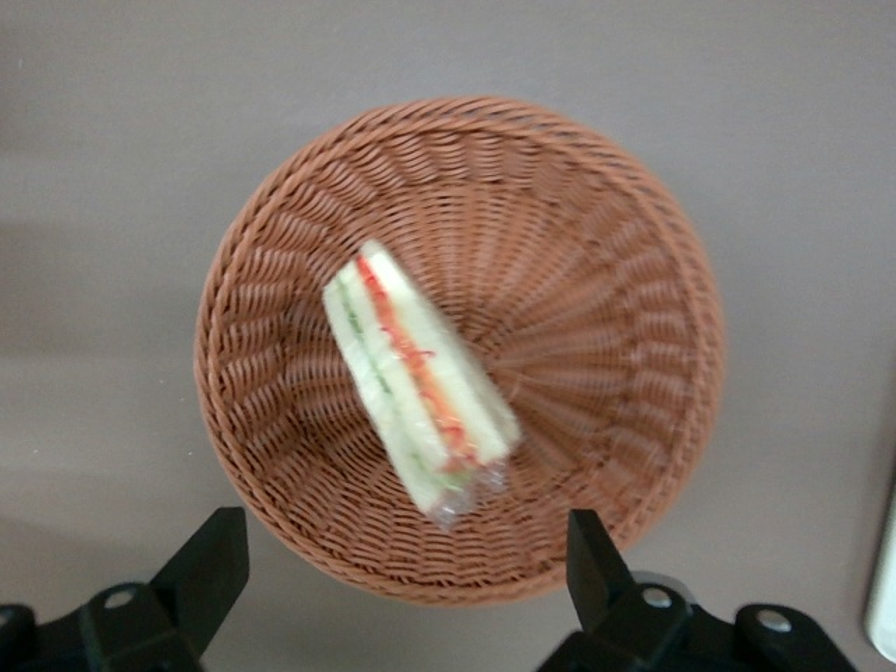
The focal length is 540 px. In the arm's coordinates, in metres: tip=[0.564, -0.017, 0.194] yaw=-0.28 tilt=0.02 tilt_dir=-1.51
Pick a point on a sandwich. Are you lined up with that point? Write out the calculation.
Sandwich: pixel (417, 378)
Where the gripper would land: (422, 426)
Offset right in the picture ≈ -0.003 m
Offset up in the picture ≈ 0.017 m
Picture right, in the arm's axes = (cos(yaw), sin(yaw)) = (cos(-0.28), sin(-0.28)) = (0.961, -0.276)
Picture up, in the arm's axes = (-sin(yaw), cos(yaw)) = (0.276, 0.961)
Move = offset right × picture right + offset up × picture up = -0.003 × (0.961, -0.276) + 0.017 × (0.276, 0.961) = (0.002, 0.017) m
Target = tip + move = (0.564, -0.017) + (0.002, 0.017) = (0.566, 0.000) m
Length of the move = √(0.002² + 0.017²) = 0.017 m
Lined up (within 0.02 m)? 0.017 < 0.02, so yes
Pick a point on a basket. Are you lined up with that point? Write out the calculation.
Basket: pixel (602, 282)
Where the gripper would land: (422, 426)
Offset right in the picture ≈ 0.108 m
Offset up in the picture ≈ 0.055 m
Picture right, in the arm's axes = (cos(yaw), sin(yaw)) = (cos(-0.28), sin(-0.28)) = (0.961, -0.276)
Picture up, in the arm's axes = (-sin(yaw), cos(yaw)) = (0.276, 0.961)
Move = offset right × picture right + offset up × picture up = 0.108 × (0.961, -0.276) + 0.055 × (0.276, 0.961) = (0.119, 0.023) m
Target = tip + move = (0.564, -0.017) + (0.119, 0.023) = (0.683, 0.006) m
Length of the move = √(0.119² + 0.023²) = 0.121 m
Lined up (within 0.02 m)? 0.121 ≥ 0.02, so no
